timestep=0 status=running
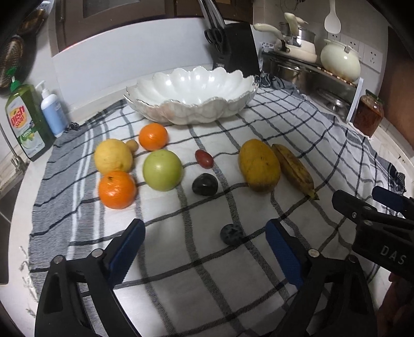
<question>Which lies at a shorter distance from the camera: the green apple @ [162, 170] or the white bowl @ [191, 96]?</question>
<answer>the green apple</answer>
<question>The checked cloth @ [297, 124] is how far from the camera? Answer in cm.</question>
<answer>about 29.7cm</answer>
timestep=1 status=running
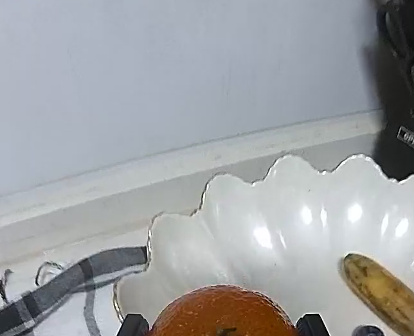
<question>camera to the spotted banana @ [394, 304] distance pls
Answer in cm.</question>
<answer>about 23.4cm</answer>
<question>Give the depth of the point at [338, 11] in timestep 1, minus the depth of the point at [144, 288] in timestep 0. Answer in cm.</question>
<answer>23.3cm</answer>
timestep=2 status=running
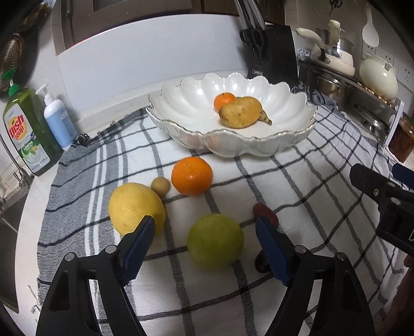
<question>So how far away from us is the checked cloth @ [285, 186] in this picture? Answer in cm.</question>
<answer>about 18.3cm</answer>
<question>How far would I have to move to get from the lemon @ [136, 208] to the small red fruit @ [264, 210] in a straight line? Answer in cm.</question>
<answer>about 11.8cm</answer>
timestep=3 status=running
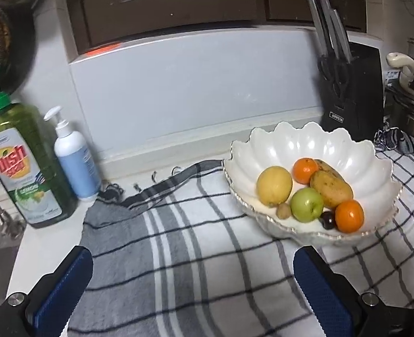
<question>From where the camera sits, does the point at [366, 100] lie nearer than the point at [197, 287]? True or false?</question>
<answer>false</answer>
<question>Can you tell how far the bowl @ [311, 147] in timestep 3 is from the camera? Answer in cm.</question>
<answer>about 44.4cm</answer>
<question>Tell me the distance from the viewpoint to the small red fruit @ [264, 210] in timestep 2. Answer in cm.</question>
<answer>about 14.7cm</answer>
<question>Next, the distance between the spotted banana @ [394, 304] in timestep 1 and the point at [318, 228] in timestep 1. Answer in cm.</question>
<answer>about 9.3cm</answer>
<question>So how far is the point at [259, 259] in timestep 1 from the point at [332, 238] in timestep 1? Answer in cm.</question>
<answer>about 6.4cm</answer>
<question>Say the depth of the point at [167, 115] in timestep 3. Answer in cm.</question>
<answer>about 46.1cm</answer>
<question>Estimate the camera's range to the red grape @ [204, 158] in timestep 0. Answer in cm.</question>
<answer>about 20.5cm</answer>
